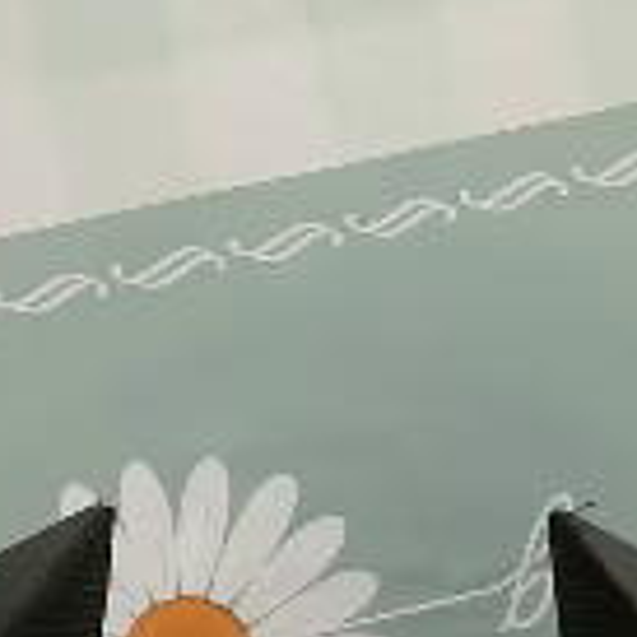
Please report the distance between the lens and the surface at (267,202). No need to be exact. 0.33 m
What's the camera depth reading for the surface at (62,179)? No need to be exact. 0.33 m
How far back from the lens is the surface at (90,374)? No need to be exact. 0.33 m
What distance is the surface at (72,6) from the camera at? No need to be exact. 0.33 m
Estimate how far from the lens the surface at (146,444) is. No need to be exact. 0.33 m
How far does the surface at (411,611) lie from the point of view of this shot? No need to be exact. 0.33 m
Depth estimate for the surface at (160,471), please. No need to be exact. 0.33 m
